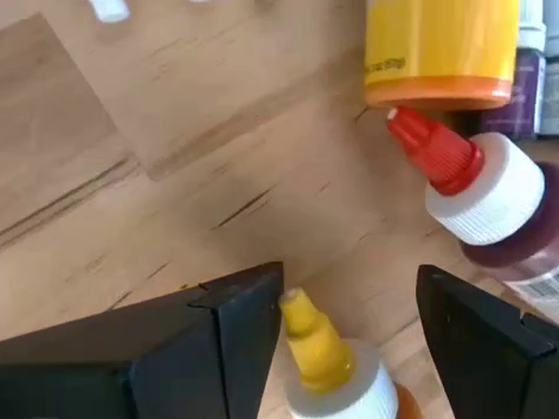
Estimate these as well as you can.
In a Ken Burns effect going from the yellow-tipped bottle at pixel (321, 359) to the red-tipped dark red bottle at pixel (525, 213), does the view drift left or right?
right
A tight bounding box around the red-tipped dark red bottle at pixel (525, 213) must grow to also include the yellow-tipped bottle at pixel (321, 359). Which side edge has to be pushed outward, the left or right one?
left
